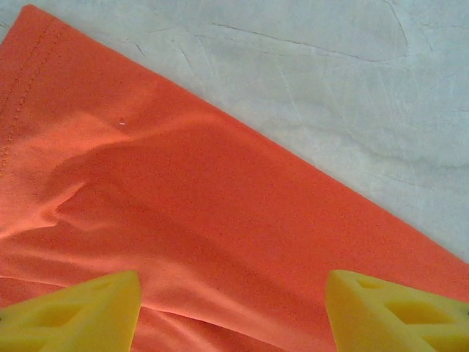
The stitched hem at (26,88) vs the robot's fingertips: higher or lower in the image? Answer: higher
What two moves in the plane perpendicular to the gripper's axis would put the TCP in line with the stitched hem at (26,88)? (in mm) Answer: 100 to the left, 50 up
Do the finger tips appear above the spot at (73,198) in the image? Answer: no
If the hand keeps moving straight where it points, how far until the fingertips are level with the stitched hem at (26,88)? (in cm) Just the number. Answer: 7.6
